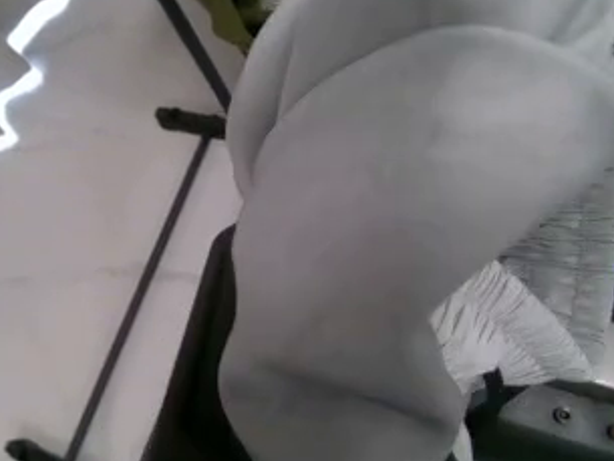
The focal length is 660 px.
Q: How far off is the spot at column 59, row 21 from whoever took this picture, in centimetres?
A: 152
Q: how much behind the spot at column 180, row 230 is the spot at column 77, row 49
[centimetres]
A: 21
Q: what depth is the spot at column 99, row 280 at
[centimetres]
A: 125
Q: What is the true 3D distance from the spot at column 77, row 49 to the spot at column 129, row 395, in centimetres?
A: 82
